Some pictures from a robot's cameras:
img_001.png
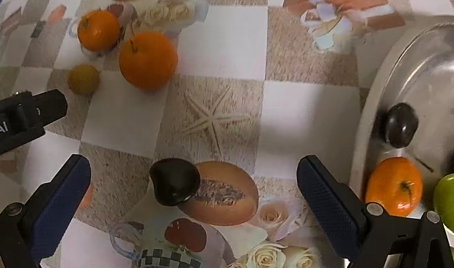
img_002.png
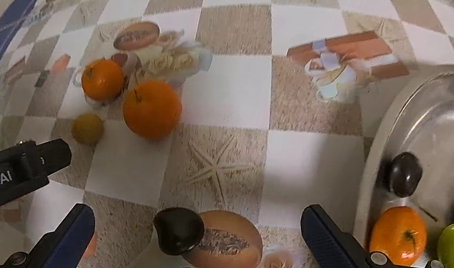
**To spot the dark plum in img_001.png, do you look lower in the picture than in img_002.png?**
no

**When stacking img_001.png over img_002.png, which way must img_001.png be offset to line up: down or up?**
down

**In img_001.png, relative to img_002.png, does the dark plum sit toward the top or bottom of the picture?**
top

